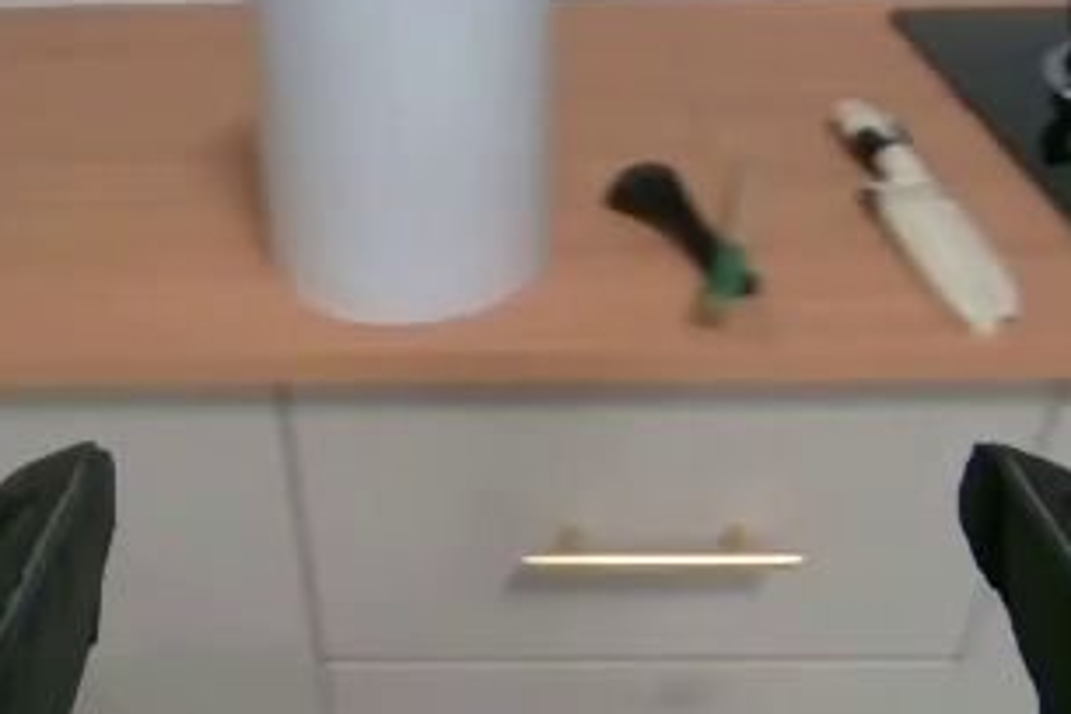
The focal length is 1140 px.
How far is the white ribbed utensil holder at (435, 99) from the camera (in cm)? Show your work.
True size ≈ 12.6 cm
Edges: (264, 99), (547, 99)
Apparent size = 547 - 264 = 283 px
Depth = focal length × true size / apparent size = 1140 × 12.6 / 283 = 50.8 cm
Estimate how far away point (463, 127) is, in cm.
48.5
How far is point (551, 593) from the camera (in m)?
0.635
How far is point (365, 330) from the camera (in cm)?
53.1
